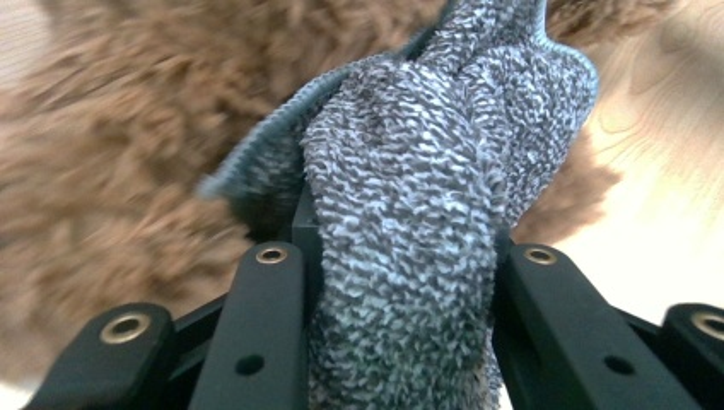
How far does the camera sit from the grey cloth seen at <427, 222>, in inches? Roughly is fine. 3
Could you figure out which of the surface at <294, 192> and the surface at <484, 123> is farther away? surface at <294, 192>
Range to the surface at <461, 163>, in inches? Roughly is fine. 3
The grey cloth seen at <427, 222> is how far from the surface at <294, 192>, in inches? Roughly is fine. 2
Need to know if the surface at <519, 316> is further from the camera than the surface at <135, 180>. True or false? false
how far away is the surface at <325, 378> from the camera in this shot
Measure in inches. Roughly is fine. 3
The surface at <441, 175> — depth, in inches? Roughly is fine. 3
